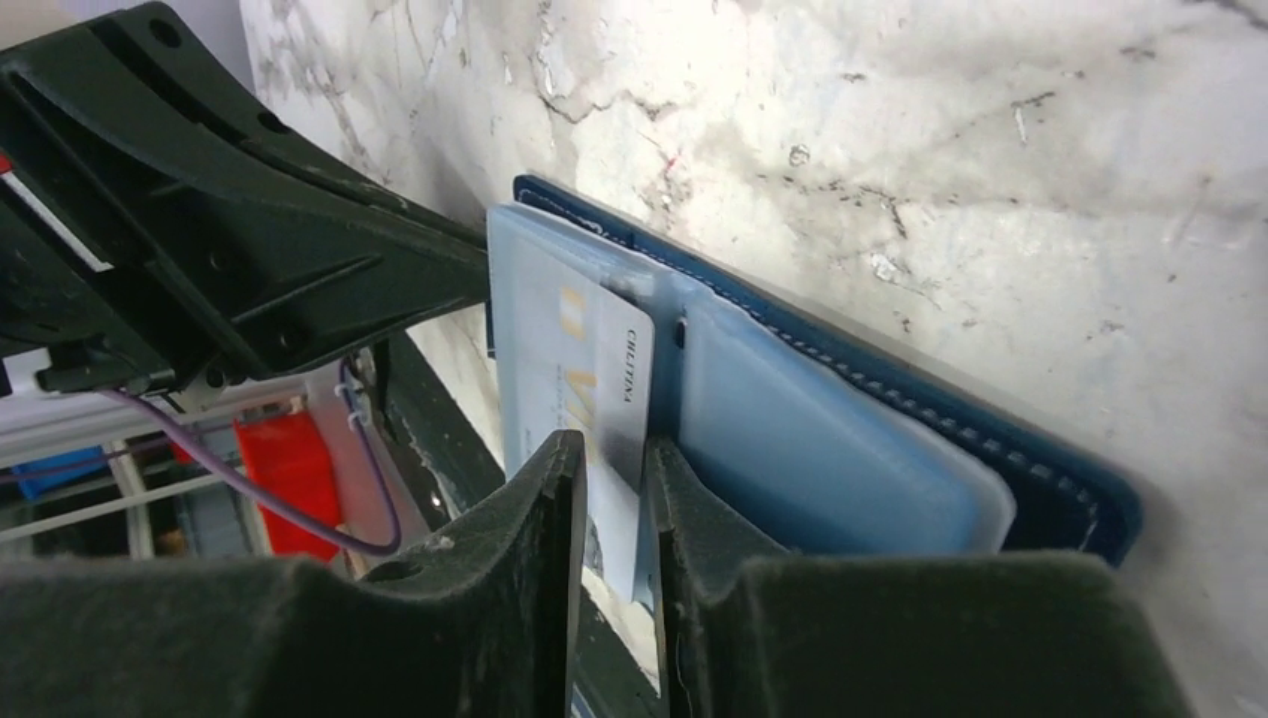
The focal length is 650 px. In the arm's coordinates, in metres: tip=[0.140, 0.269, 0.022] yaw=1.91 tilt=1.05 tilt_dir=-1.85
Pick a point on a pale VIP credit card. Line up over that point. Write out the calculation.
Pale VIP credit card: at (570, 332)
Where the gripper would land: (615, 445)
Gap right in the picture ≈ -0.009 m
Gap up in the picture ≈ 0.025 m
Picture right, in the arm's axes = (cos(yaw), sin(yaw)) = (cos(1.91), sin(1.91)) = (-0.333, 0.943)
Picture up, in the arm's axes = (-sin(yaw), cos(yaw)) = (-0.943, -0.333)
Move = gap right · picture right + gap up · picture up = -0.009 · (-0.333, 0.943) + 0.025 · (-0.943, -0.333) = (-0.021, -0.017) m
Target = tip + move = (0.140, 0.269) + (-0.021, -0.017) = (0.119, 0.252) m
Distance to move = √((-0.021)² + (-0.017)²) = 0.027 m
Lined up to begin with (within 0.02 m)? 0.027 ≥ 0.02, so no
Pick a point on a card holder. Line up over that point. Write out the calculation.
Card holder: at (1075, 500)
Where the gripper would land: (615, 445)
Gap right in the picture ≈ 0.088 m
Gap up in the picture ≈ 0.025 m, after correcting for the viewing angle (in raw pixels, the point is below the landing spot)
Picture right, in the arm's axes = (cos(yaw), sin(yaw)) = (cos(1.91), sin(1.91)) = (-0.333, 0.943)
Picture up, in the arm's axes = (-sin(yaw), cos(yaw)) = (-0.943, -0.333)
Move = gap right · picture right + gap up · picture up = 0.088 · (-0.333, 0.943) + 0.025 · (-0.943, -0.333) = (-0.053, 0.075) m
Target = tip + move = (0.140, 0.269) + (-0.053, 0.075) = (0.087, 0.344) m
Distance to move = √((-0.053)² + 0.075²) = 0.092 m
Lined up to begin with (within 0.02 m)? 0.092 ≥ 0.02, so no
